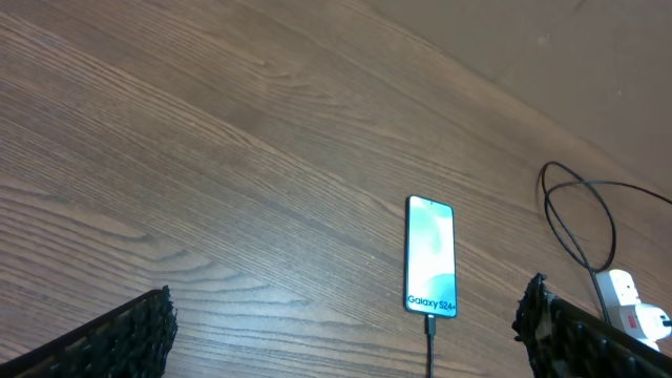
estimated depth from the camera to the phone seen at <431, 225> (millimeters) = 473
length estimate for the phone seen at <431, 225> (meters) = 0.154
